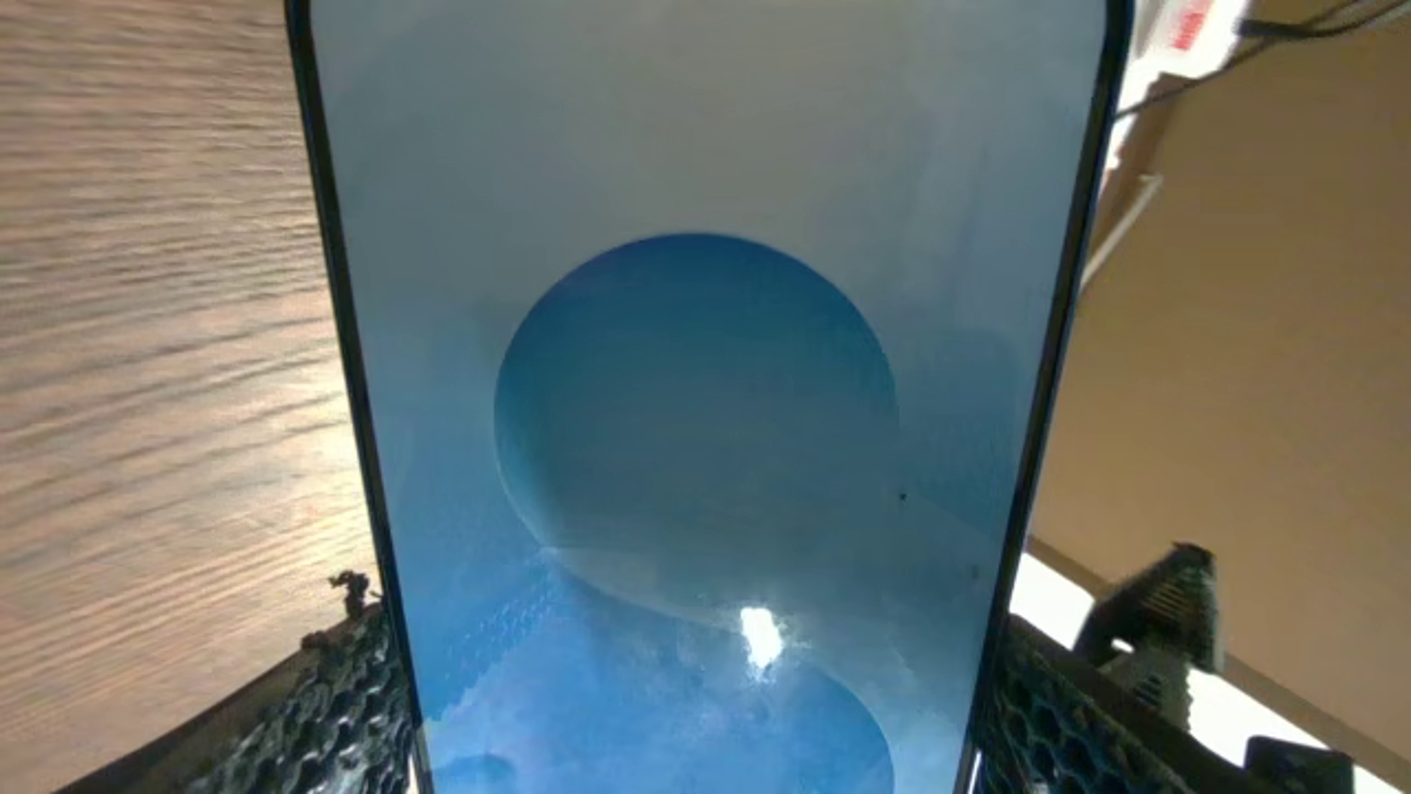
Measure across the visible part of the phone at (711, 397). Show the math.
True size ≈ 7.8 cm
Endpoints: (351, 397), (1052, 397)
Size in pixels = 1052 - 351 = 701 px
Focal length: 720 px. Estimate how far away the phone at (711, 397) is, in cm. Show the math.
Depth = focal length * true size / size in pixels = 720 * 7.8 / 701 = 8.0 cm
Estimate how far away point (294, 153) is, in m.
0.11
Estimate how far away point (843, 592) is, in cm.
8.7
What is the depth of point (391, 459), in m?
0.08
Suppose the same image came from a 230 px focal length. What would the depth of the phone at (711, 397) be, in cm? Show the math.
Depth = focal length * true size / size in pixels = 230 * 7.8 / 701 = 2.6 cm
